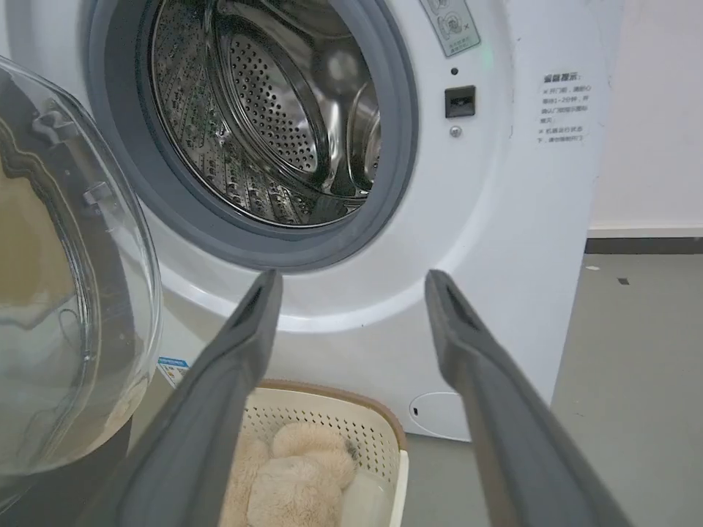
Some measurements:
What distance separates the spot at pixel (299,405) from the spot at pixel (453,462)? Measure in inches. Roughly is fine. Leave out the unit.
9
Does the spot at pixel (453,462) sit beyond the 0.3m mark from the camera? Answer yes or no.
Yes.
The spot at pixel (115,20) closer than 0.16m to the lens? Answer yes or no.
No.
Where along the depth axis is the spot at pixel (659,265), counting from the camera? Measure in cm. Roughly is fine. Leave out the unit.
76
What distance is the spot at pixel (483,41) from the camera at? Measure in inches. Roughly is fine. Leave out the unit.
10
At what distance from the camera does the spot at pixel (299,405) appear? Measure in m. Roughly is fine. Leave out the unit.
0.50
